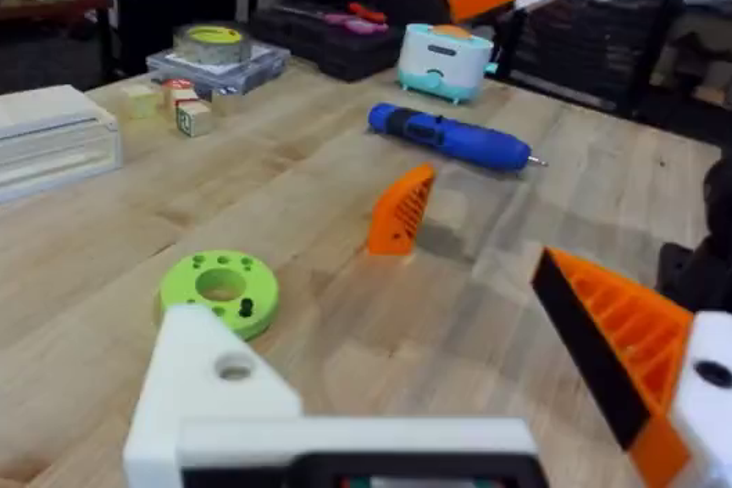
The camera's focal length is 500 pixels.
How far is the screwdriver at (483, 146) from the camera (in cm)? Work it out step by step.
Real span ≈ 23.7 cm
Edge pixels: (370, 113), (546, 165)
Apparent span = √((546 - 370)² + (165 - 113)²) = 184 px
Depth = focal length · real span / apparent span = 500 · 23.7 / 184 = 64.4 cm
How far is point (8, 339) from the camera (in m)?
0.34
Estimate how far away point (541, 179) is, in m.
0.62
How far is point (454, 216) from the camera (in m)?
0.53
